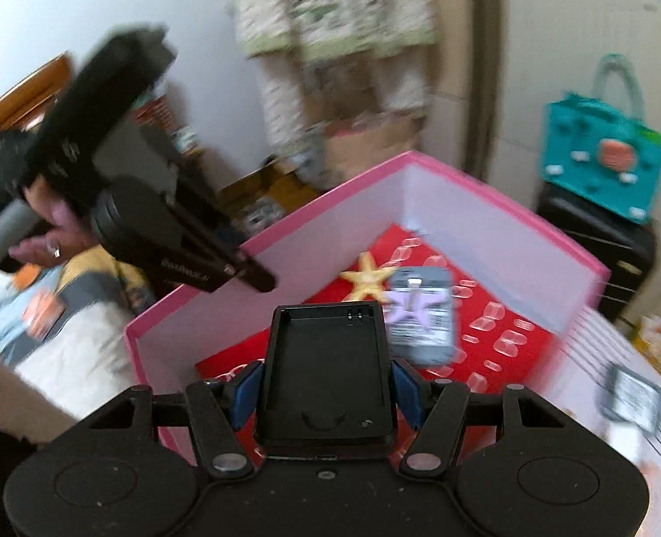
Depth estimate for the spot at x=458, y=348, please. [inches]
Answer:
9.9
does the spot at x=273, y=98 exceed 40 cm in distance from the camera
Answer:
yes
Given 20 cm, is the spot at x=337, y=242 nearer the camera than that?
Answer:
no
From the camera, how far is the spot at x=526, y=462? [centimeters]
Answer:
4.9
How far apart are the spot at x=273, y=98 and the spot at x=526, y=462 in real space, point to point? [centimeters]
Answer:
98.9
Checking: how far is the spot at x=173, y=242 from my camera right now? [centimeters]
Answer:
14.9
